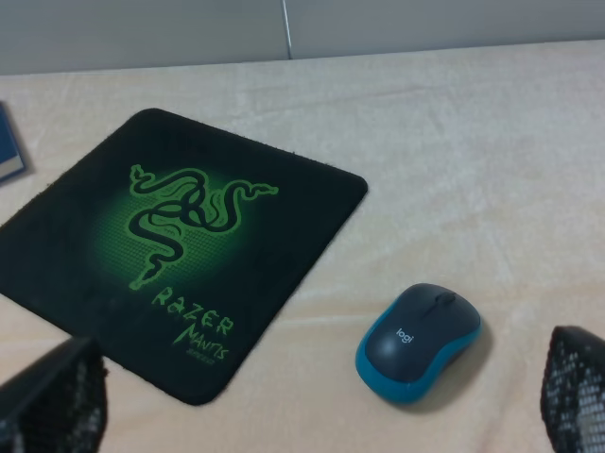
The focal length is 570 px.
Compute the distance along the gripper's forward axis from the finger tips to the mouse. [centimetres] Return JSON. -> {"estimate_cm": 22.3}
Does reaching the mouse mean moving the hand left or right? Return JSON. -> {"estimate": "right"}
